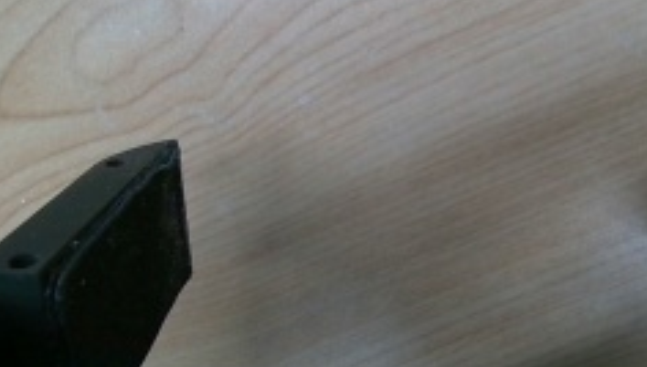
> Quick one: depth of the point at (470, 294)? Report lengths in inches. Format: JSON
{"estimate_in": 4.5}
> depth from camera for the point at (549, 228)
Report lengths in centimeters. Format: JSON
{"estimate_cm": 10.7}
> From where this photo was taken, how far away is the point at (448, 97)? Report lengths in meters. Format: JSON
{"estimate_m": 0.104}
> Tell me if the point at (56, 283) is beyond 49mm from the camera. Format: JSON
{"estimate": true}
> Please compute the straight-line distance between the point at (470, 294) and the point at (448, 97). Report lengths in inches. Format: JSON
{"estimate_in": 1.5}
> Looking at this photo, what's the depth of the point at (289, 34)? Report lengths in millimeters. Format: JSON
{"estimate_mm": 107}
